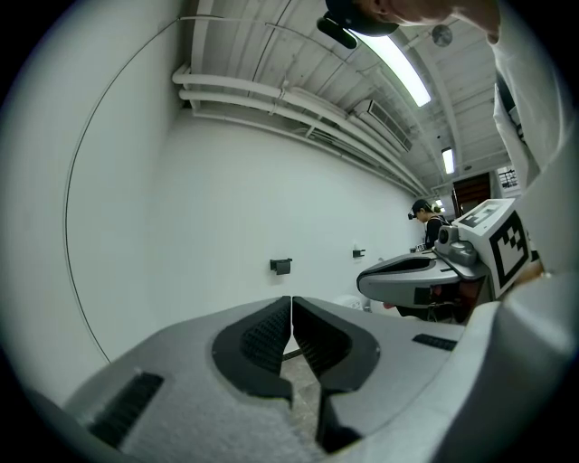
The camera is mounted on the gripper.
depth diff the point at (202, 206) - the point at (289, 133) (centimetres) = -35.7
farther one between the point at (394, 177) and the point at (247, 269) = point at (394, 177)
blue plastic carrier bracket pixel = Not in the image
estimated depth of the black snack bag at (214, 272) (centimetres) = Black snack bag not found
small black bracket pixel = (280, 265)
